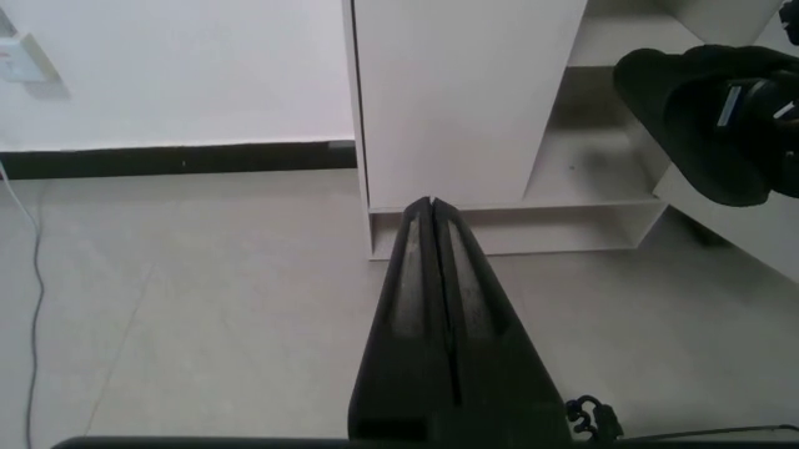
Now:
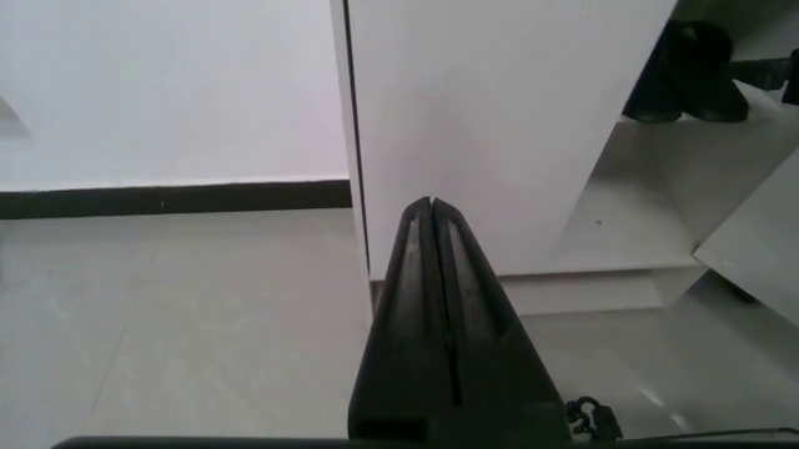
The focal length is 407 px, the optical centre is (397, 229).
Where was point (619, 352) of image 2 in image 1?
[589, 284]
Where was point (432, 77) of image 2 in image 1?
[419, 19]
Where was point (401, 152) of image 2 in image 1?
[396, 86]
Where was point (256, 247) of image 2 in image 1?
[268, 200]
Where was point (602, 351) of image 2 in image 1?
[574, 283]
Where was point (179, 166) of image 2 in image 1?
[199, 127]
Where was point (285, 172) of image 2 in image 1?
[293, 133]
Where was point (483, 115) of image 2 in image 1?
[460, 52]
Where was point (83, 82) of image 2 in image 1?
[120, 48]
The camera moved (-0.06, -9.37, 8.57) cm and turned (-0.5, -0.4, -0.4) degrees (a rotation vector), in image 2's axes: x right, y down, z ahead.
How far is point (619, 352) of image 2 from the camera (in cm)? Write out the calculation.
Match in image 1: (589, 284)
Lens distortion: small
With the camera's turn undone = (589, 284) rotated by (0.5, 0.4, 0.4) degrees = (592, 282)
Shift in y = 282 − 352 = -70 px
Pixels from centre = 282 − 229 = 53 px
Depth = (focal length × move down − pixels from centre × move ahead) / shift = (407 × (-9.37) − 53 × 8.57) / (-70) = (-3813.59 − 454.21) / (-70) = -4267.8 / (-70) = 61.0 cm
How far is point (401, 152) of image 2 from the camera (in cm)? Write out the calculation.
Match in image 1: (396, 86)
Lens distortion: small
With the camera's turn undone = (396, 86) rotated by (0.5, 0.4, 0.4) degrees = (400, 82)
Shift in y = 82 − 152 = -70 px
Pixels from centre = 82 − 229 = -147 px
Depth = (focal length × move down − pixels from centre × move ahead) / shift = (407 × (-9.37) − (-147) × 8.57) / (-70) = (-3813.59 − (-1259.79)) / (-70) = -2553.8 / (-70) = 36.5 cm
